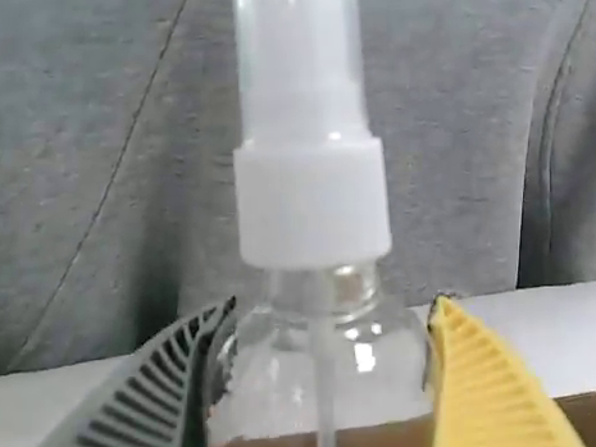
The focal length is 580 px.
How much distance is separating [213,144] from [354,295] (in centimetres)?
20.8

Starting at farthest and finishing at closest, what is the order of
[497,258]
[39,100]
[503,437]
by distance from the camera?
[497,258], [39,100], [503,437]

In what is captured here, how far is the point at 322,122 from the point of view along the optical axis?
0.093 m

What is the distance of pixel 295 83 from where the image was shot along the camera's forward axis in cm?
9.2

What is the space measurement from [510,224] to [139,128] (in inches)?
9.23

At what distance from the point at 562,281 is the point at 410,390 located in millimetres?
362

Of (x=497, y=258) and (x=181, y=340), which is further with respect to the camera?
(x=497, y=258)

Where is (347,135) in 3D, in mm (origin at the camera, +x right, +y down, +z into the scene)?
(8, -15, 95)

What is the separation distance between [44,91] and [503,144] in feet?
0.814

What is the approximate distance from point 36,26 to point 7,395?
0.182 meters

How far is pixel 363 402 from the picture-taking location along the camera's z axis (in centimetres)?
9.9

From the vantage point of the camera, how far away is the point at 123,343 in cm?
33.9

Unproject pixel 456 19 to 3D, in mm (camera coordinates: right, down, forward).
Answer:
(82, -106, 295)

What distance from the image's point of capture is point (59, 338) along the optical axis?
1.081ft

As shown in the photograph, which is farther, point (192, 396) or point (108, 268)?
point (108, 268)

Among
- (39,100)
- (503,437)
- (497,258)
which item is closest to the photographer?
(503,437)

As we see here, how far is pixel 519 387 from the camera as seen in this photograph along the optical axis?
10.2 cm

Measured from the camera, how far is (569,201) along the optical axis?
0.394m

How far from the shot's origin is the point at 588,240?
0.404 meters

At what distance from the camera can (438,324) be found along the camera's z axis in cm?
11.8

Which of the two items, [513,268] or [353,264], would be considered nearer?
[353,264]

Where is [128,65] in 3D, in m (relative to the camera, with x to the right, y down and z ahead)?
(-0.080, -0.074, 0.270)
